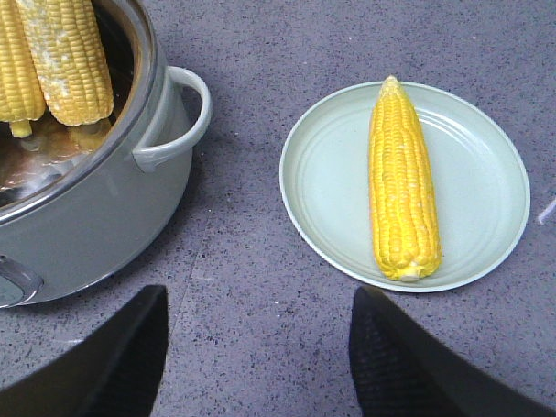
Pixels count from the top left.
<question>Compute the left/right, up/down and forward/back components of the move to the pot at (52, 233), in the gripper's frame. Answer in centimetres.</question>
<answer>Using the gripper's own axes, the move from the fingertips to the pot at (52, 233) is 12.4 centimeters to the left, 4.1 centimeters down and 14.4 centimeters forward.</answer>
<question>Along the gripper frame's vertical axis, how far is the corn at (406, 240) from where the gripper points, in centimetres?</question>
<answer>The TCP, moving up or down in the tool frame to center on the corn at (406, 240), needs to go 6.7 centimeters down.</answer>
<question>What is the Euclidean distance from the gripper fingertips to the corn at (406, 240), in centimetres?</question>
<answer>22.3 centimeters away.</answer>
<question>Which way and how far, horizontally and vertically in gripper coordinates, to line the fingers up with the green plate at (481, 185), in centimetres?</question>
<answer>It's 18.2 centimeters to the right and 5.0 centimeters down.</answer>
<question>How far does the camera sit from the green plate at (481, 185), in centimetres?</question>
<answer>Its depth is about 38.0 centimeters.</answer>
